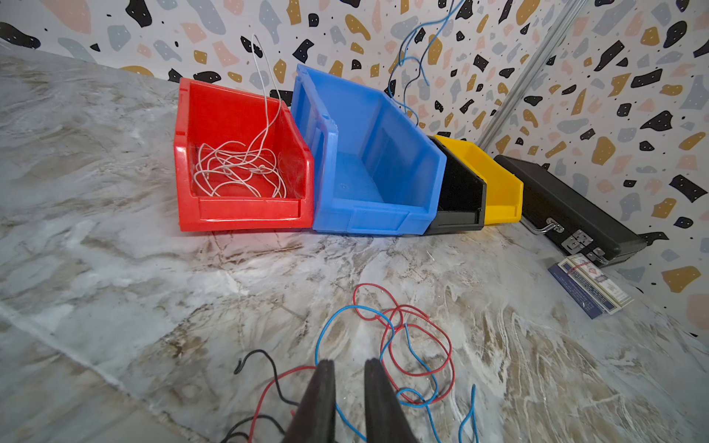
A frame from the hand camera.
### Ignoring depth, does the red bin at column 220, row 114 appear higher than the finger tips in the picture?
yes

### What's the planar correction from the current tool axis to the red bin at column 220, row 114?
left by 6.4 in / up by 2.7 in

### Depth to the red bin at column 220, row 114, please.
12.2 in

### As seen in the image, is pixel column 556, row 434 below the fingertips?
yes

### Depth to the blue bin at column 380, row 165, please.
16.1 in

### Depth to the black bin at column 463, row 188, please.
15.9 in

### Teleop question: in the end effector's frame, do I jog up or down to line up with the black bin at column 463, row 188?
down

